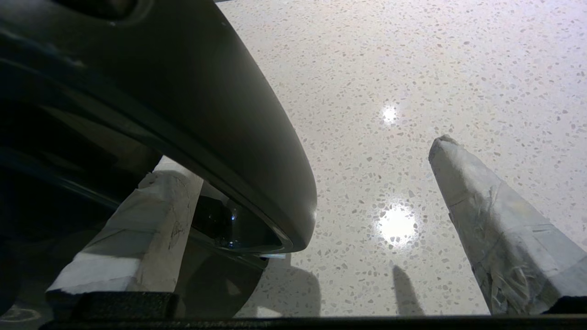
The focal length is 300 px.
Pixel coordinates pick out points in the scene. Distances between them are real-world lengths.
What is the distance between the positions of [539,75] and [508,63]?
1.02 inches

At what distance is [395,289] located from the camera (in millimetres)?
198

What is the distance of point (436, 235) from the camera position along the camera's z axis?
0.208 meters

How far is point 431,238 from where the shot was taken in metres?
0.208

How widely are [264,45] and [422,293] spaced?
11.87 inches

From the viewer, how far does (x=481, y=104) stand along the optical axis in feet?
0.810

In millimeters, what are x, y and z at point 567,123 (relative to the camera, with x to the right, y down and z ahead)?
(208, -33, 222)

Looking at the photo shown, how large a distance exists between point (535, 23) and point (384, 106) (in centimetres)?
16.3

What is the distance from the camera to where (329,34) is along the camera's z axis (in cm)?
33.2

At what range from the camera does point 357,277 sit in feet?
0.683

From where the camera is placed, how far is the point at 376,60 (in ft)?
0.975

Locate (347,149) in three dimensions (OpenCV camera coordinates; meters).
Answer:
(0.046, -0.015, 0.258)

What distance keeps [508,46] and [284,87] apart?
215mm

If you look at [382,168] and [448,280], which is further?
[382,168]

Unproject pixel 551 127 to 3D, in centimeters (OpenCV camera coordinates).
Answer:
(19.7, -3.0, 22.4)

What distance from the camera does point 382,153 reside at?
0.815 feet

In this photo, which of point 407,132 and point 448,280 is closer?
point 448,280

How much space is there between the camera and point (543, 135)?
22.3 cm

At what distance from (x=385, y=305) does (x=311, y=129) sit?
158 mm

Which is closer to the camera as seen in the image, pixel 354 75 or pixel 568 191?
pixel 568 191
